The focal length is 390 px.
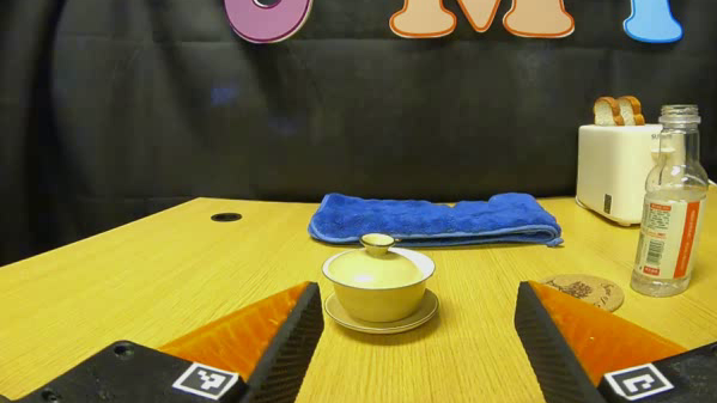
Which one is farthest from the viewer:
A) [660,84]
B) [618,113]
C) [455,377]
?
[660,84]

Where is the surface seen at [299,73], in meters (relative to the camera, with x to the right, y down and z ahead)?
(-0.112, -0.257, 0.652)

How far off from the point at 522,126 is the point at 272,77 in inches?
18.54

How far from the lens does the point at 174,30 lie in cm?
65.8

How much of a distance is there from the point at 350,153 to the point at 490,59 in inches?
12.50

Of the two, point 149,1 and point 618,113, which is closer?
point 618,113

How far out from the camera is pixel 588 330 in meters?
0.108

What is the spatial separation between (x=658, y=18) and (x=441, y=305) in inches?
28.71

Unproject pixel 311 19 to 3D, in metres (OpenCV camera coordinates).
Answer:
(-0.095, -0.364, 0.614)

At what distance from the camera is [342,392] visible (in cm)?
21.6

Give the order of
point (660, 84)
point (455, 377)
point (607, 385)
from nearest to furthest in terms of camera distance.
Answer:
point (607, 385) → point (455, 377) → point (660, 84)

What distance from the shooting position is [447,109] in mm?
632

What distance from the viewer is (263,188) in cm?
74.2

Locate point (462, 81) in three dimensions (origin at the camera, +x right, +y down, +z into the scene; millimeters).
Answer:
(179, -233, 611)

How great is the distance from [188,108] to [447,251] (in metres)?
0.587

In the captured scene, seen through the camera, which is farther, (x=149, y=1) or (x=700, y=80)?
(x=149, y=1)

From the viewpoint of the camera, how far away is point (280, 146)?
70.7cm

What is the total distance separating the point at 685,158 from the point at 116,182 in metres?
0.913

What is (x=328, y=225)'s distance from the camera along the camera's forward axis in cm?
50.6

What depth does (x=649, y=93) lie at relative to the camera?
54.8 centimetres

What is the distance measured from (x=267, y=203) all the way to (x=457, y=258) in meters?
0.439

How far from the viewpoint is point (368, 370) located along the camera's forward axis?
24.0 cm
